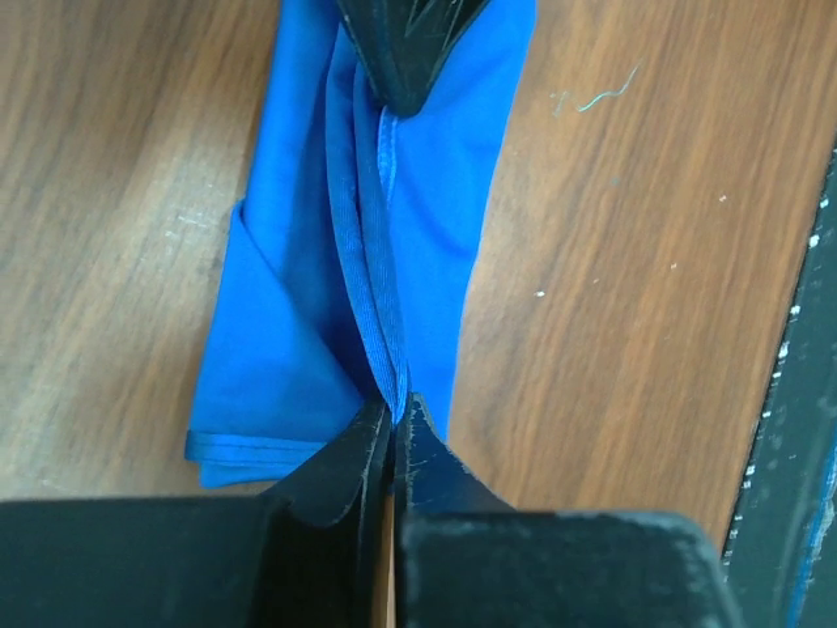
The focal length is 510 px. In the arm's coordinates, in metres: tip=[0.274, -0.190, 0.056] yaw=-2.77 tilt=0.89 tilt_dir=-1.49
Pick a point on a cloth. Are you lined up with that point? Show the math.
Cloth: pixel (356, 228)
Going straight down, the gripper lands at: (363, 383)
Offset right in the image: about -0.006 m
Offset up in the image: about 0.055 m
Image right, in the arm's axes = (cos(yaw), sin(yaw)) = (cos(-2.77), sin(-2.77)) = (-0.932, -0.363)
Image up, in the arm's axes = (-sin(yaw), cos(yaw)) = (0.363, -0.932)
Move = offset right * image right + offset up * image up = -0.006 * (-0.932, -0.363) + 0.055 * (0.363, -0.932) = (0.026, -0.049) m
Target = tip + move = (0.274, -0.190) + (0.026, -0.049) = (0.300, -0.239) m
Length of the move = sqrt(0.026^2 + (-0.049)^2) = 0.055 m
Lined up (within 0.02 m)? 0.055 >= 0.02, so no
